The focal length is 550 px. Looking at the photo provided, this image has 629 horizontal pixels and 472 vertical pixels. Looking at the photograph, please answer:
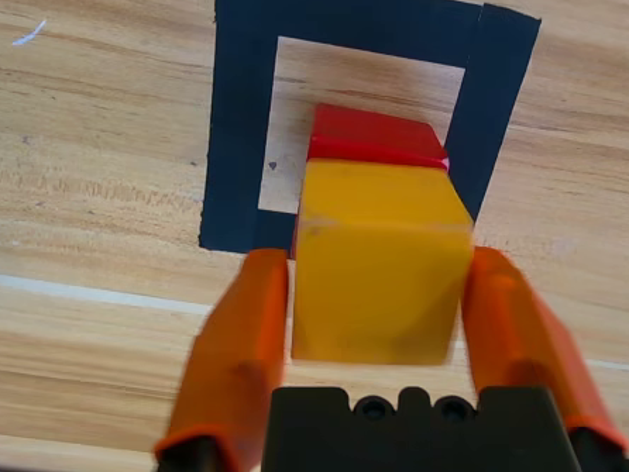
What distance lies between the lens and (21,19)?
18.1cm

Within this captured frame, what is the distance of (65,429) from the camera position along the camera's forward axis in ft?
0.871

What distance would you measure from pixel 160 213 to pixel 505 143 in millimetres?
129

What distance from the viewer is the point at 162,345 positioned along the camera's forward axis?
0.787ft

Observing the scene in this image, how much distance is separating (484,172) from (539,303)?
0.305 ft

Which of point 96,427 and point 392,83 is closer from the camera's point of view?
point 392,83

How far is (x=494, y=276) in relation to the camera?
0.390 feet

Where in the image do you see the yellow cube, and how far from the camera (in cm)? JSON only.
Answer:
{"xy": [377, 265], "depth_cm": 12.1}

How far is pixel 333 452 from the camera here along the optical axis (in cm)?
7.2

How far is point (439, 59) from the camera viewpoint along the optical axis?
17.9cm

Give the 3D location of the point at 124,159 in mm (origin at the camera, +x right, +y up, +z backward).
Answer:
(-67, 27, -202)

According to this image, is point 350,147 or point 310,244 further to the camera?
point 350,147

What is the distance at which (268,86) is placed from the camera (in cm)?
18.7

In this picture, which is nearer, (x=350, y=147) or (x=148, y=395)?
(x=350, y=147)

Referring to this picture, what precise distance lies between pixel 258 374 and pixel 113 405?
184 millimetres

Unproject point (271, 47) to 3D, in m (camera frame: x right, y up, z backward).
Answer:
(-0.014, 0.061, -0.181)

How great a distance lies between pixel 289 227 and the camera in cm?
21.1

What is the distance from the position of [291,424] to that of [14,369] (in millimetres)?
218
